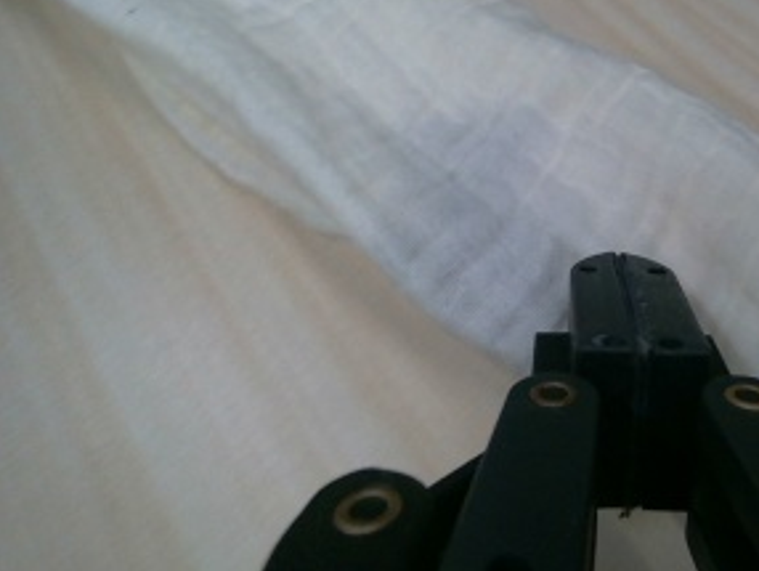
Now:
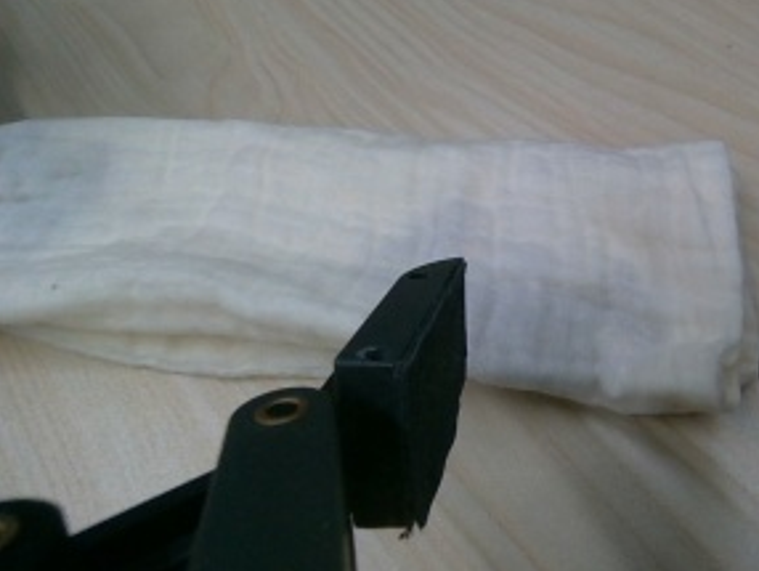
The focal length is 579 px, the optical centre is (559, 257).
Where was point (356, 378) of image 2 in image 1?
on the gripper
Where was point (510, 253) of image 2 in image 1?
moved
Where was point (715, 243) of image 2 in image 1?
moved
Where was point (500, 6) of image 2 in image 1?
out of view
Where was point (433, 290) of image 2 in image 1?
on the gripper
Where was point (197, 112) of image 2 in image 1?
out of view
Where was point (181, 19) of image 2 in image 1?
out of view
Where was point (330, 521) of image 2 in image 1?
on the gripper
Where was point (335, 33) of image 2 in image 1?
out of view
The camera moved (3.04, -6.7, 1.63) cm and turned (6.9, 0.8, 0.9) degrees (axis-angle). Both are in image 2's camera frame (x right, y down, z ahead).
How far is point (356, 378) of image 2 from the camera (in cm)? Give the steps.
Same point in image 1: it moves with the camera, so can't triangulate
Depth: about 6.6 cm
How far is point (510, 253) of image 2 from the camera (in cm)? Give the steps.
Same point in image 1: it moved, so can't triangulate
Depth: about 14.2 cm
